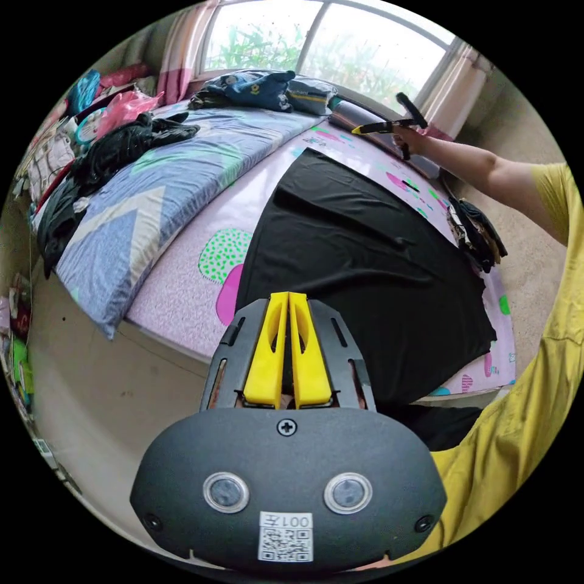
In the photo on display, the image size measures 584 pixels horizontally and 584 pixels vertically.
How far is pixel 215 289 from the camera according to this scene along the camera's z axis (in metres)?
0.303

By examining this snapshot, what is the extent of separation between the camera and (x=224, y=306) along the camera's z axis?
11.65 inches

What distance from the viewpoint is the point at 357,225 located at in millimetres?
474

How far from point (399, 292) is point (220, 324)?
0.447m

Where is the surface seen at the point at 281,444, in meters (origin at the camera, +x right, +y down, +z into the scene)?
(-0.004, 0.046, 0.041)

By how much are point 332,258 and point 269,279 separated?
0.536ft

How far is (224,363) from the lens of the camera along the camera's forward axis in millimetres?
72

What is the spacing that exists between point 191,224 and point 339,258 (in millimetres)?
370

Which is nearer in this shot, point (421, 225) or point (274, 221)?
point (274, 221)

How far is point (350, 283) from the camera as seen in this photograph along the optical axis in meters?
0.384

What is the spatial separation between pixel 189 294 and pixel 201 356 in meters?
0.116

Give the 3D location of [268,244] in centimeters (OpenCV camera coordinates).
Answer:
(-5.8, -11.6, 37.0)

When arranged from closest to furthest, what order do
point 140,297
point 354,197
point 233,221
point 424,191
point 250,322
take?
1. point 250,322
2. point 140,297
3. point 233,221
4. point 354,197
5. point 424,191

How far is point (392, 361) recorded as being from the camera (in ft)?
1.110

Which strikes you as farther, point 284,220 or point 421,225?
point 421,225

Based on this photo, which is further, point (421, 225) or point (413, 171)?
point (413, 171)

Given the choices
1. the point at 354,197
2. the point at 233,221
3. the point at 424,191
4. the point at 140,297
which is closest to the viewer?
the point at 140,297

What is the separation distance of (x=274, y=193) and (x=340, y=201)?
225 millimetres

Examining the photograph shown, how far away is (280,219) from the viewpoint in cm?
40.9

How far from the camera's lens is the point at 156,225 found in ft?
0.827

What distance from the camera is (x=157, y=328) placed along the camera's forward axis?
0.248 metres

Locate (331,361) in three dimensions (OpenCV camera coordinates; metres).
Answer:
(0.018, 0.030, 0.076)

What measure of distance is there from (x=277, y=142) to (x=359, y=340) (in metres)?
0.768
